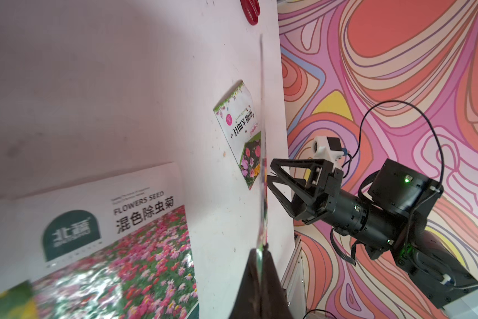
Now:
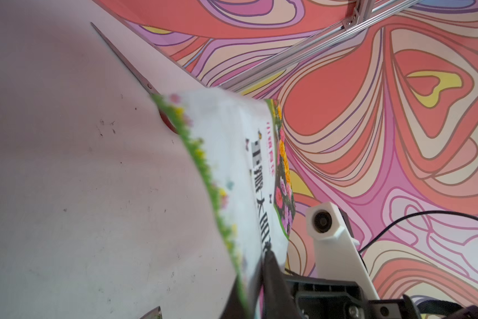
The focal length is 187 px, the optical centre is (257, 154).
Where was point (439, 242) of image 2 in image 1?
[458, 181]
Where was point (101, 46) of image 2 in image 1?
out of view
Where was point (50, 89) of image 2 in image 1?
out of view
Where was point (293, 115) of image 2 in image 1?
[356, 32]
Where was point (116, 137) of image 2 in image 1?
[215, 9]
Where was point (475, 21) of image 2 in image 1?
out of view
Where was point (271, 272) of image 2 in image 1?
on the gripper
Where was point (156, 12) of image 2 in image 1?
out of view
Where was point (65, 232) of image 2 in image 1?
[195, 73]
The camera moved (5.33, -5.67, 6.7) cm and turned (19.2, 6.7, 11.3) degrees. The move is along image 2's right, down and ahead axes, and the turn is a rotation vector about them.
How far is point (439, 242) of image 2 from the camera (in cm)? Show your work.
In image 1: (458, 181)
Lens distortion: small, but non-square pixels can throw off triangulation
Depth by eye ≈ 41.4 cm
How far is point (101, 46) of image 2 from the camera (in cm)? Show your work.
In image 1: out of view, so can't triangulate
Depth by eye ≈ 24.9 cm
